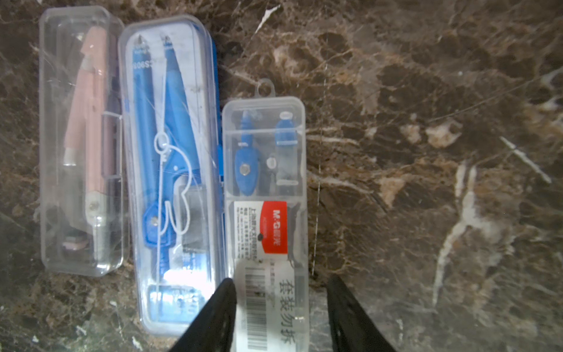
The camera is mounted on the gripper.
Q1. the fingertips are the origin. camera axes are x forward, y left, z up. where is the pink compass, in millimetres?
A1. [20, 118, 70]

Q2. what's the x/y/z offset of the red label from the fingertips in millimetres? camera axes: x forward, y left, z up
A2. [-1, 3, 27]

